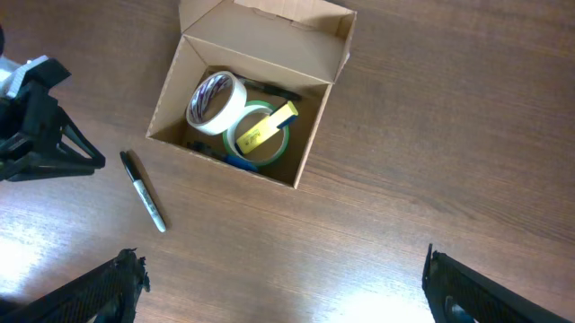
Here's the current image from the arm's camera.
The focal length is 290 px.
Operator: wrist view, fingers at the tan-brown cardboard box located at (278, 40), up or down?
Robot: Up.
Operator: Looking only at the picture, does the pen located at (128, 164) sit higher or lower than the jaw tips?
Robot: Higher.
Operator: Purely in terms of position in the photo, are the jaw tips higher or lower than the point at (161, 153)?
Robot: Lower.
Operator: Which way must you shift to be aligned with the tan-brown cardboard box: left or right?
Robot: Left.
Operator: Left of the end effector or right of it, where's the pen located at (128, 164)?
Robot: Left.
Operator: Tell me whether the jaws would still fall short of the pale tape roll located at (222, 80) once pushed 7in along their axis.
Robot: Yes.
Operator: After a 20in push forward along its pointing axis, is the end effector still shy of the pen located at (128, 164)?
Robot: No.
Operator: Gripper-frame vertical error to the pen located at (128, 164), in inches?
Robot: Down by 4.6in.
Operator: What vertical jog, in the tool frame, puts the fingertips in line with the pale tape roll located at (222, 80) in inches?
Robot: Up by 0.1in.
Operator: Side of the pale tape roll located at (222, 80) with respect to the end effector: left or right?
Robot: Left.
